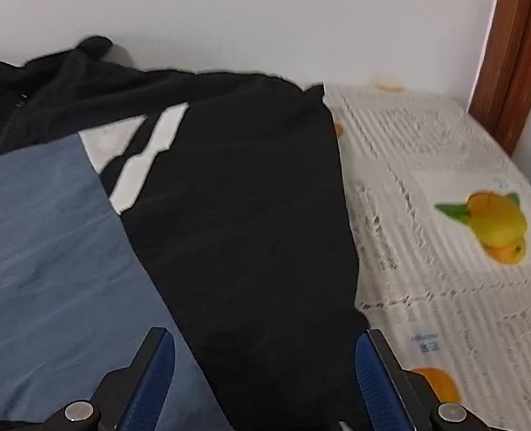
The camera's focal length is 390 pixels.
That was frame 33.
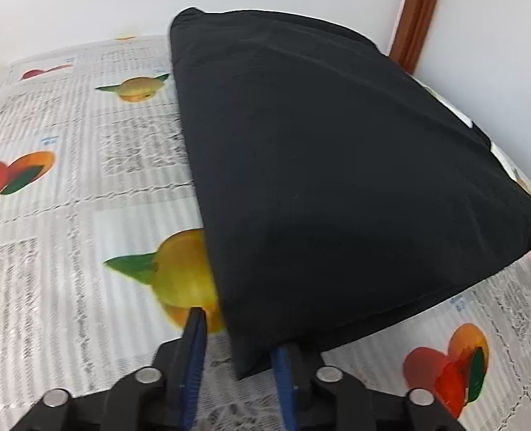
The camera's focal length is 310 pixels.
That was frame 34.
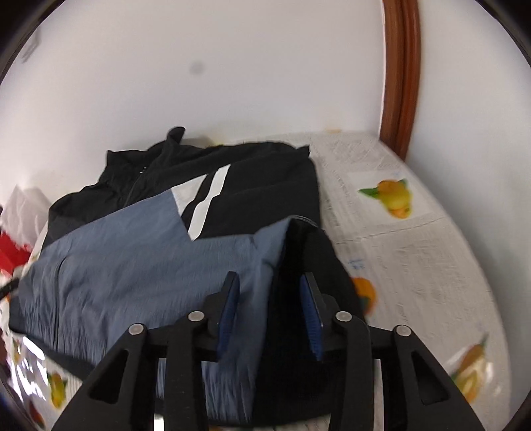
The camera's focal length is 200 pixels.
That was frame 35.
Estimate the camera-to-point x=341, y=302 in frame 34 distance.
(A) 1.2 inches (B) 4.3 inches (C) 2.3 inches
(B)

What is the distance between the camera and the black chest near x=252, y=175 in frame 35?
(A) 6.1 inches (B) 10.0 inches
(B)

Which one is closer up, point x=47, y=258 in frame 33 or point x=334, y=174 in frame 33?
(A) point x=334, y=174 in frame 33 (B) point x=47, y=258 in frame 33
(B)

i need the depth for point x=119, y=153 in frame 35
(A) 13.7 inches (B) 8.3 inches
(A)

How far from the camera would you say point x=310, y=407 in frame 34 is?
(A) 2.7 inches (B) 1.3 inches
(A)

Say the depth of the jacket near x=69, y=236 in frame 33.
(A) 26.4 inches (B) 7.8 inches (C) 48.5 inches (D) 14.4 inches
(B)

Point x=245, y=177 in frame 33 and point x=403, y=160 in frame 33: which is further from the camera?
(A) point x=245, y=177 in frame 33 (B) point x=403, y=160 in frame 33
(B)

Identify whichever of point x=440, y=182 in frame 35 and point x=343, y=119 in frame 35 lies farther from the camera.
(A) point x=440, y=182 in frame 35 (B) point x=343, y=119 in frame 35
(B)

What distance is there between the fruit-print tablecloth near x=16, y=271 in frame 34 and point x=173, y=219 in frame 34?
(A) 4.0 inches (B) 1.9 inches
(A)

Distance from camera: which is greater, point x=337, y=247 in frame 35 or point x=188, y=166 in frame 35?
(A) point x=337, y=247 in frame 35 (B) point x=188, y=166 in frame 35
(B)

